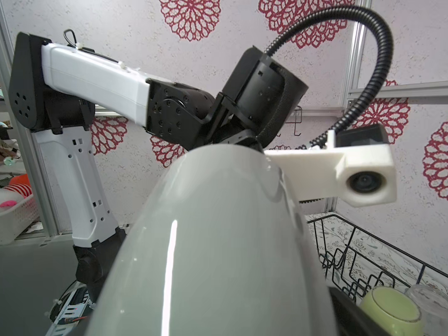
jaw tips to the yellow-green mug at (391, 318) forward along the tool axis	0.101 m.
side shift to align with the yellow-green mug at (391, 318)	0.212 m to the right.
